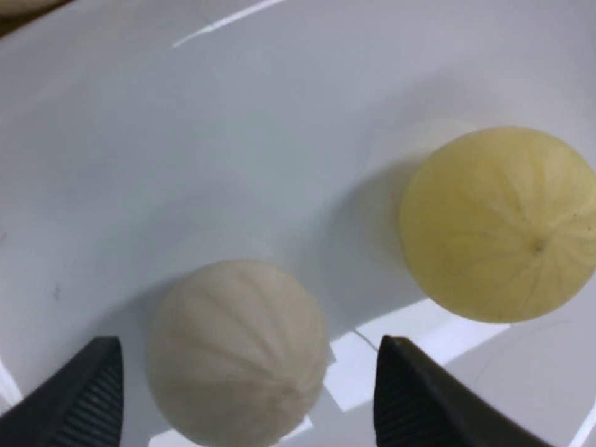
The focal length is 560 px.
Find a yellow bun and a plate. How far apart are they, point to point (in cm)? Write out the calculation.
Yellow bun: at (503, 224), depth ≈ 14.5 cm
Plate: at (77, 154), depth ≈ 15.4 cm
Gap across the image ≈ 11.4 cm
Depth gap = 15.4 - 14.5 = 0.9 cm
Straight-line distance = √(gap across the image² + depth gap²) = √(11.4² + 0.9²) = 11.4 cm
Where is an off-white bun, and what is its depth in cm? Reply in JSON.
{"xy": [236, 354], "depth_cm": 13.8}
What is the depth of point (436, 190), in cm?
15.8
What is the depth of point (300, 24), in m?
0.159
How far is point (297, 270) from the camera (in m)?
0.176
